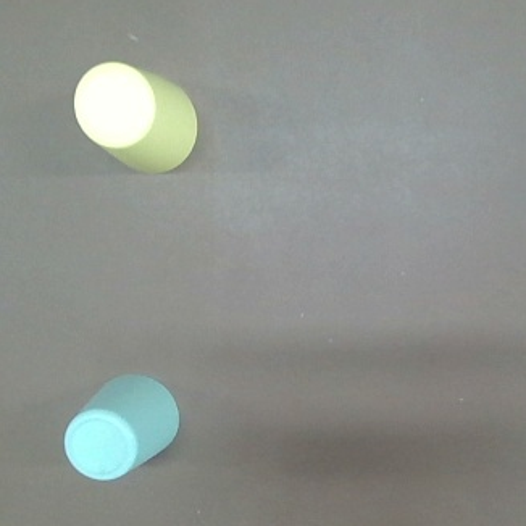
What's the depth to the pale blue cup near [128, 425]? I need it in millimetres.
It's roughly 467 millimetres from the lens.
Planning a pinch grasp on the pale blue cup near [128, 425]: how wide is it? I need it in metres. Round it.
About 0.06 metres across.
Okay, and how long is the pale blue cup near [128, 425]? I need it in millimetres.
Somewhere around 97 millimetres.
